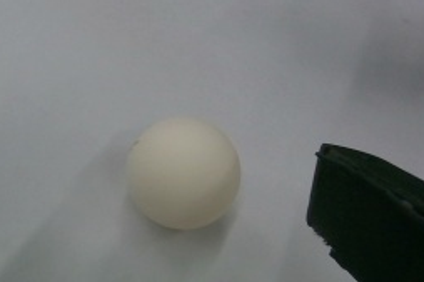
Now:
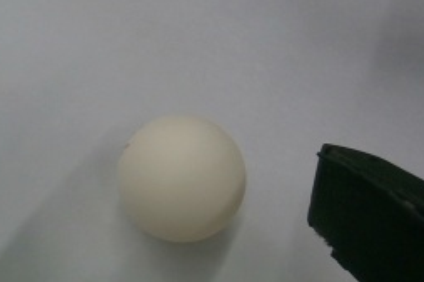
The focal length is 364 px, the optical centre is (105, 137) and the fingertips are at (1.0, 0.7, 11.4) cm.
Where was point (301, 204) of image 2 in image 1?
[297, 205]
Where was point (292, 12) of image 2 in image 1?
[282, 35]
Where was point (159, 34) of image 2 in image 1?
[160, 50]
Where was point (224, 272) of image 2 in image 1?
[224, 265]
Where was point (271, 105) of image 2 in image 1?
[264, 115]
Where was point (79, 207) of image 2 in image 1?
[89, 204]
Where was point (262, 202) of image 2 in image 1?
[258, 203]
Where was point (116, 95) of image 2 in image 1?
[121, 103]
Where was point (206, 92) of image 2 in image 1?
[204, 103]
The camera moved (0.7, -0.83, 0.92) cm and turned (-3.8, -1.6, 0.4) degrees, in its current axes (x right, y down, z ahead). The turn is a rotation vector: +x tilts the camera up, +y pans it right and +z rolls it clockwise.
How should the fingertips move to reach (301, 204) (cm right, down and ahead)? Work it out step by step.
In image 1: (297, 205)
Lens distortion: small
Corrected for the turn = (297, 205) rotated by (3.8, 1.6, -0.4) degrees = (309, 180)
Disparity in y = 180 − 204 = -24 px
Pixels from centre = 180 − 137 = 43 px
Depth = (focal length × move down − pixels from centre × move ahead) ÷ disparity = (364 × (-0.83) − 43 × 0.92) ÷ (-24) = (-302.12 − 39.56) ÷ (-24) = -341.68 ÷ (-24) = 14.2 cm
Right of the camera = (x − centre x) × depth ÷ focal length = (301 − 105) × 14.2 ÷ 364 = 7.6 cm
Down from the camera = (y − centre y) × depth ÷ focal length = (204 − 137) × 14.2 ÷ 364 = 2.6 cm
Offset = (right, down, depth) − fingertips = (7.6, 2.6, 14.2) − (1.0, 0.7, 11.4) = (6.6, 1.9, 2.8) cm
Would closing now pinch that exact spot? no
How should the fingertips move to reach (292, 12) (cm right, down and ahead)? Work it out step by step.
In image 1: (282, 35)
Lens distortion: small
Corrected for the turn = (282, 35) rotated by (3.8, 1.6, -0.4) degrees = (298, 5)
Disparity in y = 5 − 12 = -7 px, too small to triangulate
Depth by eye ≈ 22.6 cm
Right of the camera ≈ 11.8 cm
Down from the camera ≈ -7.8 cm
Offset = (right, down, depth) − fingertips = (11.8, -7.8, 22.6) − (1.0, 0.7, 11.4) = (10.8, -8.5, 11.2) cm
Would closing now pinch that exact spot? no
